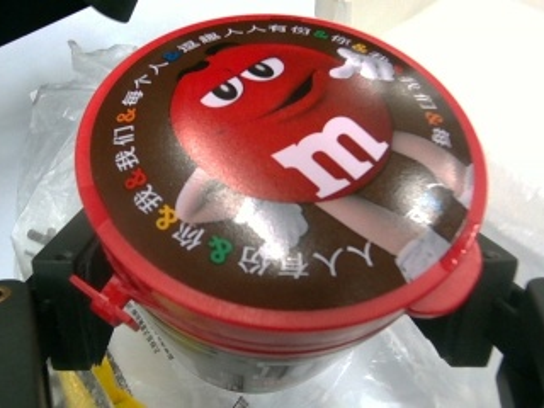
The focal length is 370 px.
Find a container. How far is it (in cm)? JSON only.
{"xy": [283, 172], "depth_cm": 6.4}
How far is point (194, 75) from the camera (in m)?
0.08
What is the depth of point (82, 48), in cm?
36.0
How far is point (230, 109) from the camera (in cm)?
7.2
